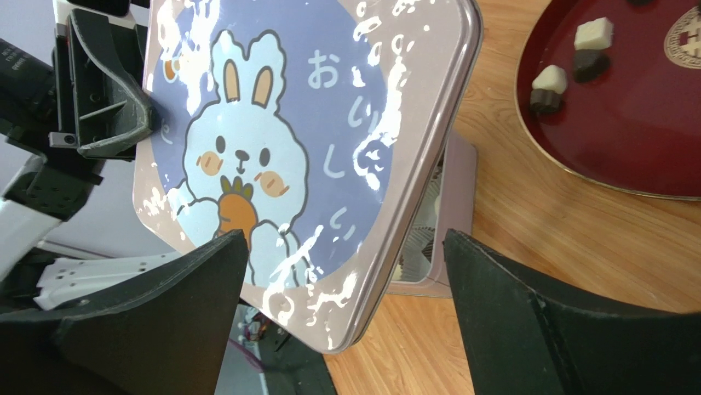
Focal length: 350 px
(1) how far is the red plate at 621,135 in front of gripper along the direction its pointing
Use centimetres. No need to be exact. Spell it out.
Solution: fourteen centimetres
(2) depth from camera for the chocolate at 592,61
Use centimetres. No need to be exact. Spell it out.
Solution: thirty-two centimetres
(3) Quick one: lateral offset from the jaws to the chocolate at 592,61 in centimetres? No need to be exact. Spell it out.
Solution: right by twenty-three centimetres
